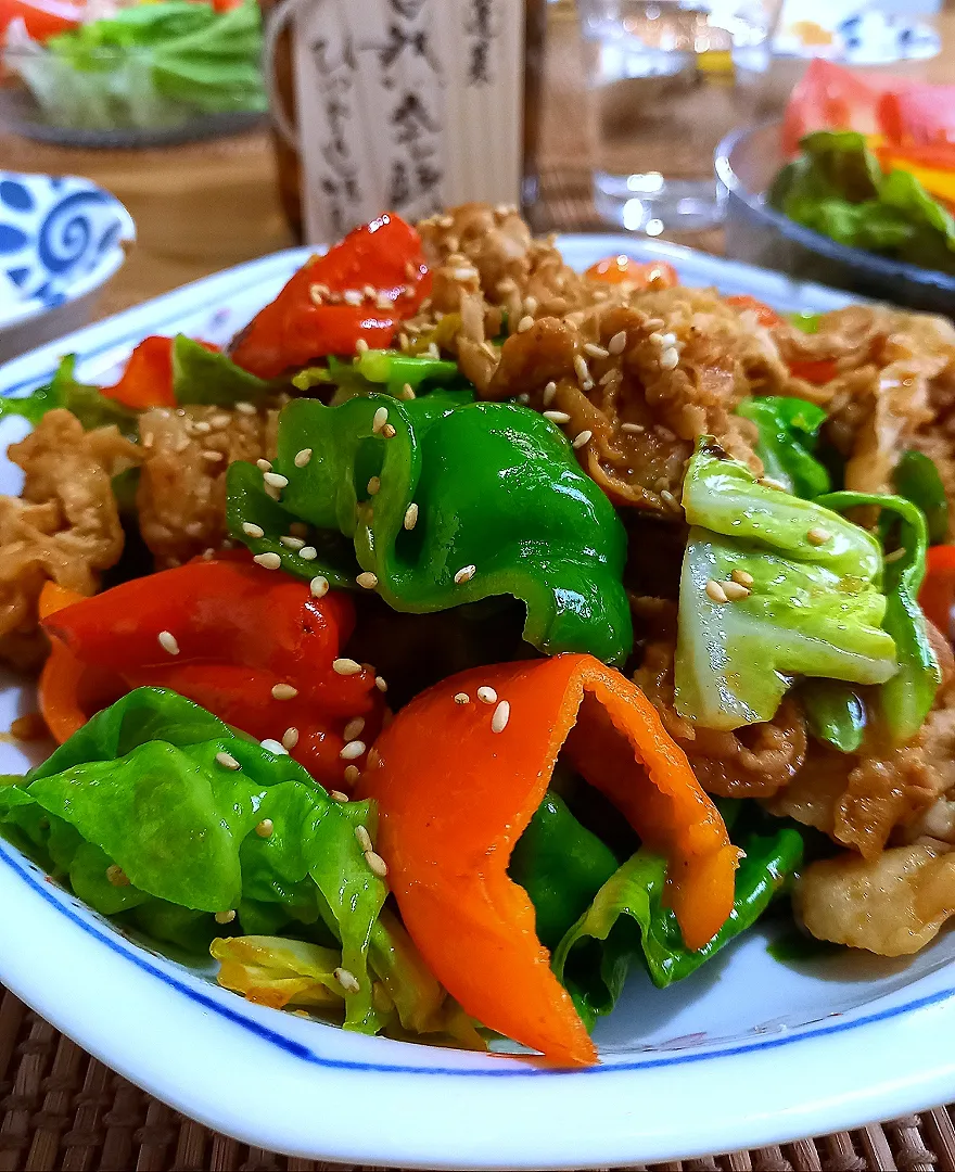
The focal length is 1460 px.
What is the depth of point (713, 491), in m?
0.190
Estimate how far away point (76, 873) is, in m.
0.177
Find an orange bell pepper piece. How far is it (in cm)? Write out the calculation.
Position in the image: (491, 809)
Edge pixels: (484, 1023), (569, 654)
Span in the image = sqrt((569 - 484)^2 + (1023 - 654)^2) = 379 px
Real span: about 4.5 cm
Distance = focal length * real span / span in the image = 1460 * 4.5 / 379 = 17.3 cm
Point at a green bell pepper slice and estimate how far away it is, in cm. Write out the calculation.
Position in the image: (445, 513)
Edge pixels: (234, 465), (621, 570)
Span in the image = sqrt((621 - 234)^2 + (570 - 465)^2) = 401 px
Real span: about 5.1 cm
Distance = focal length * real span / span in the image = 1460 * 5.1 / 401 = 18.6 cm
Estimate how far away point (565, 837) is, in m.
0.180
